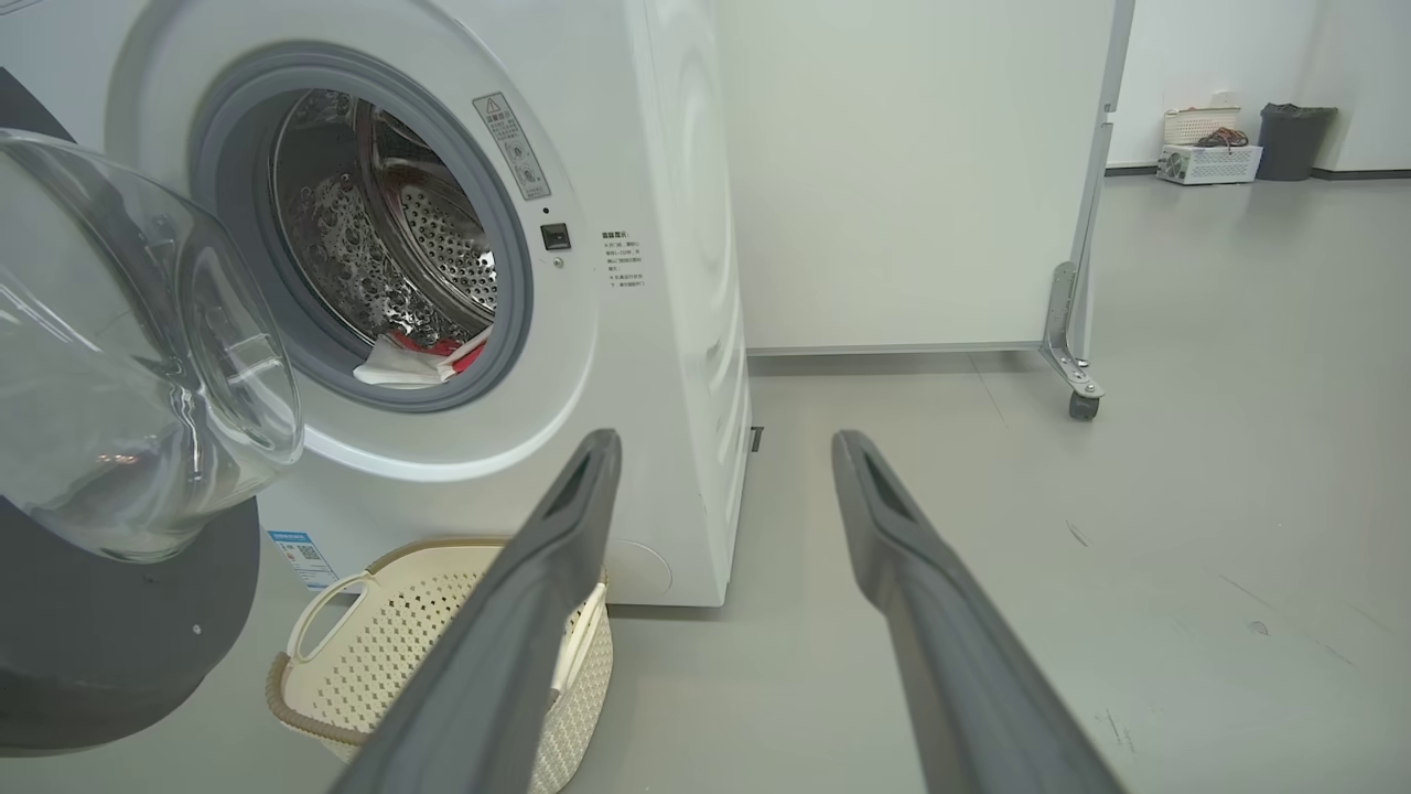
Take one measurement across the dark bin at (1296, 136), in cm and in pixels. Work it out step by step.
Real size ≈ 28.1 cm
Edge pixels: (1293, 180), (1299, 106)
Size in the image = √((1299 − 1293)² + (180 − 106)²) = 74 px
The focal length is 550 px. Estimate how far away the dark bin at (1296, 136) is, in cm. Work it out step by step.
Distance = focal length × real size / size in the image = 550 × 28.1 / 74 = 208.9 cm
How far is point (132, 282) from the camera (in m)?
0.330
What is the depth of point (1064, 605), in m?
0.649
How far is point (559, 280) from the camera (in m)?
0.482
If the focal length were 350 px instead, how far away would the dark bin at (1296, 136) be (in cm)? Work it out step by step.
Distance = focal length × real size / size in the image = 350 × 28.1 / 74 = 132.9 cm
